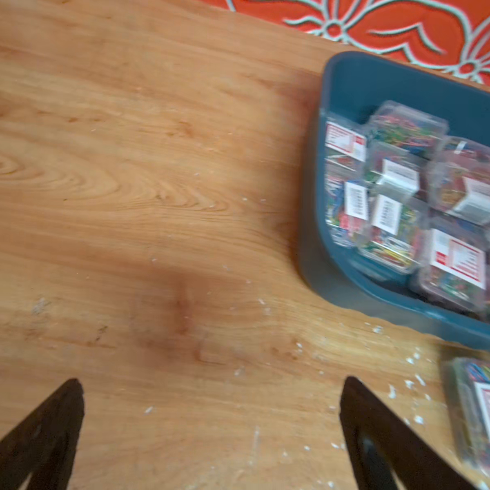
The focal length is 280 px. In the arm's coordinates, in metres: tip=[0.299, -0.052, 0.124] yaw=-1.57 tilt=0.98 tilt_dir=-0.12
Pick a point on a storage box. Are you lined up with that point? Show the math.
Storage box: pixel (366, 84)
Where the gripper would land if it went straight down: (185, 395)
Gap right in the picture ≈ 0.174 m
Gap up in the picture ≈ 0.268 m
Picture right, in the arm's axes = (cos(yaw), sin(yaw)) = (cos(-1.57), sin(-1.57)) = (0.001, -1.000)
Picture up, in the arm's axes = (-sin(yaw), cos(yaw)) = (1.000, 0.001)
Move = gap right * picture right + gap up * picture up = 0.174 * (0.001, -1.000) + 0.268 * (1.000, 0.001) = (0.268, -0.174) m
Goal = tip + move = (0.299, -0.052) + (0.268, -0.174) = (0.567, -0.226) m
Length of the move = sqrt(0.268^2 + (-0.174)^2) = 0.320 m
Lined up (within 0.02 m)? 0.320 >= 0.02, so no
